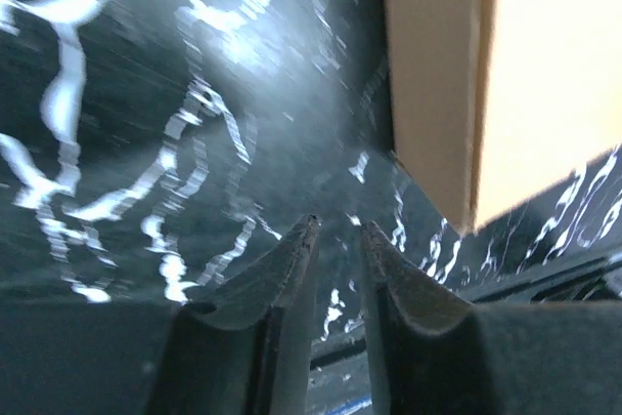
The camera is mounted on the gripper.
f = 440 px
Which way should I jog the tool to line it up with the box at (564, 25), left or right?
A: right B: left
A
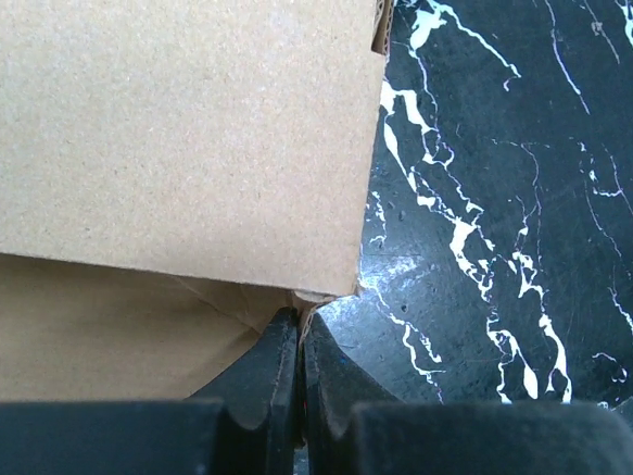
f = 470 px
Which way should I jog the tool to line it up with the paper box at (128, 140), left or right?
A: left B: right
A
